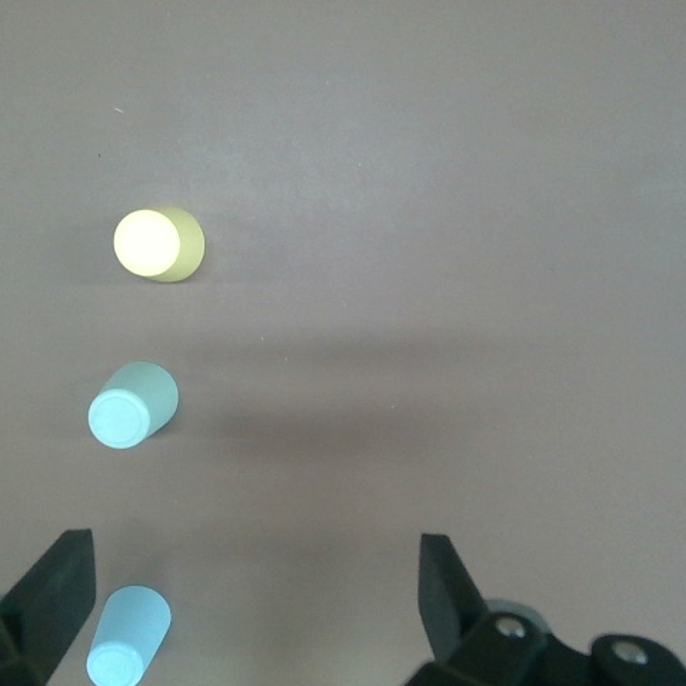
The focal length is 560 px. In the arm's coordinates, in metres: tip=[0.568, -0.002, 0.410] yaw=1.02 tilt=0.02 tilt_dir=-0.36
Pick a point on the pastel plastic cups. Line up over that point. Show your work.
Pastel plastic cups: pixel (135, 406)
Spot straight below the gripper: (283, 347)
Gap right in the picture ≈ -0.132 m
Gap up in the picture ≈ -0.039 m
Picture right, in the arm's axes = (cos(yaw), sin(yaw)) = (cos(1.02), sin(1.02)) = (0.523, 0.852)
Picture up, in the arm's axes = (-sin(yaw), cos(yaw)) = (-0.852, 0.523)
Move = gap right × picture right + gap up × picture up = -0.132 × (0.523, 0.852) + (-0.039) × (-0.852, 0.523) = (-0.036, -0.133) m
Goal = tip + move = (0.568, -0.002) + (-0.036, -0.133) = (0.532, -0.135) m
Distance to move = √((-0.036)² + (-0.133)²) = 0.138 m
Lined up before moving (within 0.02 m)? 0.138 ≥ 0.02, so no
